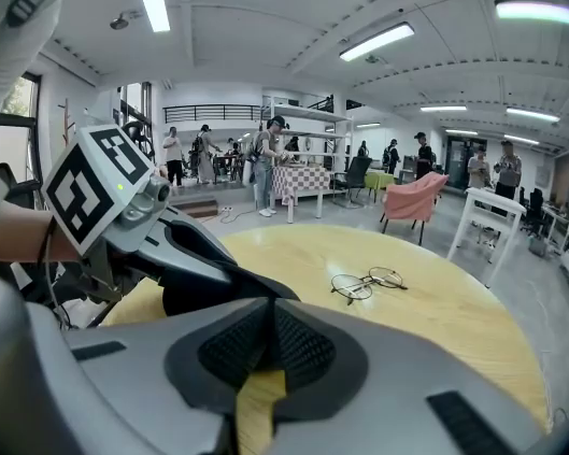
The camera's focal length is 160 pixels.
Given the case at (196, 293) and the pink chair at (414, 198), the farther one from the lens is the pink chair.
